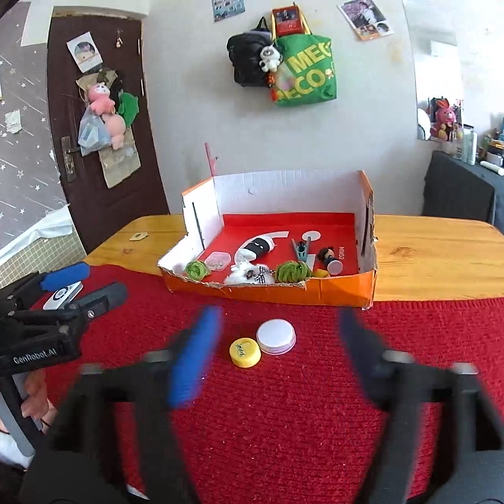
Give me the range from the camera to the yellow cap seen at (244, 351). About 21.3 centimeters from the camera.
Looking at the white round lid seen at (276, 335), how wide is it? It measures about 3.8 centimeters.
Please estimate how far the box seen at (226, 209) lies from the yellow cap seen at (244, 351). 31.3 centimeters or so.
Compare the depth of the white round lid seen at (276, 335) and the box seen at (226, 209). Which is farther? That's the box.
